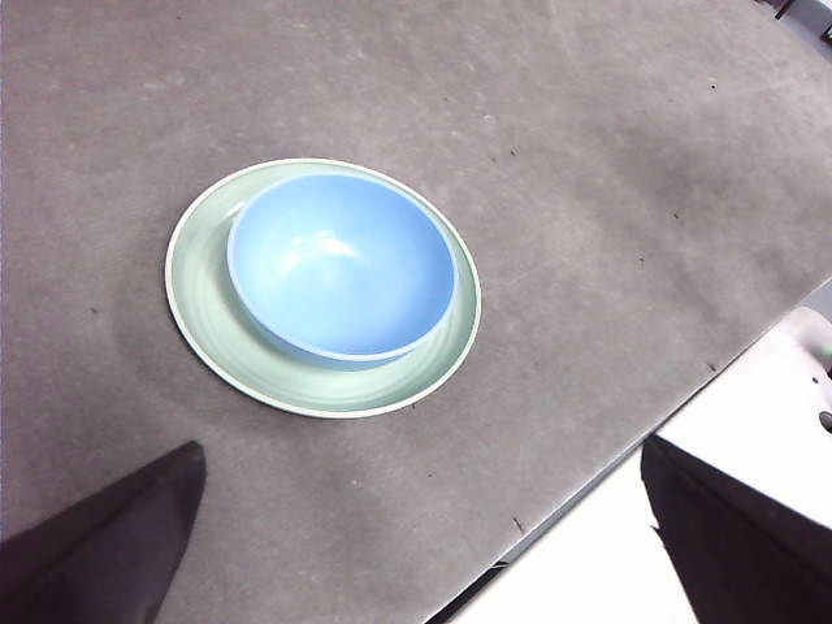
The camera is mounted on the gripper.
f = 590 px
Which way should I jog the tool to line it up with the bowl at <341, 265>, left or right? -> left
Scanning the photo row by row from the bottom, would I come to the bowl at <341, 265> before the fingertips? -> no
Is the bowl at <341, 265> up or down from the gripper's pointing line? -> down
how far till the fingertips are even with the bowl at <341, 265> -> about 290 mm
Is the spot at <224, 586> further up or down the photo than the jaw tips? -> down
